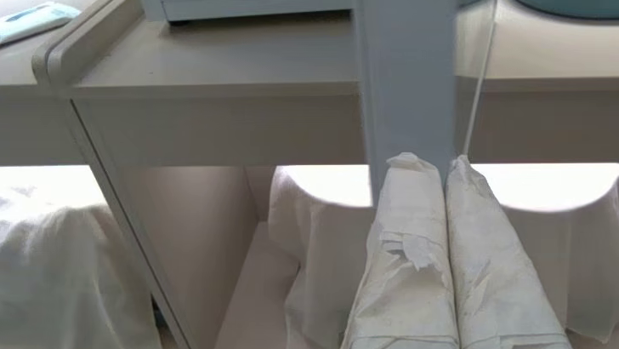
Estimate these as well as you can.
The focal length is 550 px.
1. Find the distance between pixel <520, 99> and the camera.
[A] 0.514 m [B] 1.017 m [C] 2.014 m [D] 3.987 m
A
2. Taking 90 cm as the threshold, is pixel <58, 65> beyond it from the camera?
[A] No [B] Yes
A
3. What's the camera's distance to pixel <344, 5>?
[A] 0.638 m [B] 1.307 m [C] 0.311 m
A
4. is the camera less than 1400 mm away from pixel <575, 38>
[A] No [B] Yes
B
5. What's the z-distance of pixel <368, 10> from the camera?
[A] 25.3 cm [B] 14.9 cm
A
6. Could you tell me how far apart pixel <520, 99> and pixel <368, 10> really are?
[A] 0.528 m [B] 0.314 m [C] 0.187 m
B
